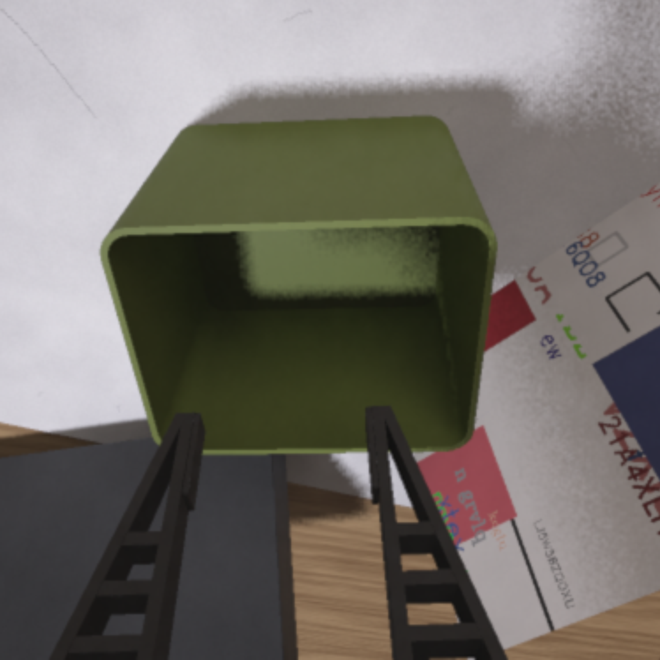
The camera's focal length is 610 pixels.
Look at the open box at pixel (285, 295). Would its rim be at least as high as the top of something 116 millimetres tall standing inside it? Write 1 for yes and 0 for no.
0
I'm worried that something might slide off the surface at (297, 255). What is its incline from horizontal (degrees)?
0
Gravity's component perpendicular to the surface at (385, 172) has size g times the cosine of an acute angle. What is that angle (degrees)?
90
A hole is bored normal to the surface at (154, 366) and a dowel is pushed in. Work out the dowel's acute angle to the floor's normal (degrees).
90
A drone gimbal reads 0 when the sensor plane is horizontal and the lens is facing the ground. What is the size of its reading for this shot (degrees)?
36
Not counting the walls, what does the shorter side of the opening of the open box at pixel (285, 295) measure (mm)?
66
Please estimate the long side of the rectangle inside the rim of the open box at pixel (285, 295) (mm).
83
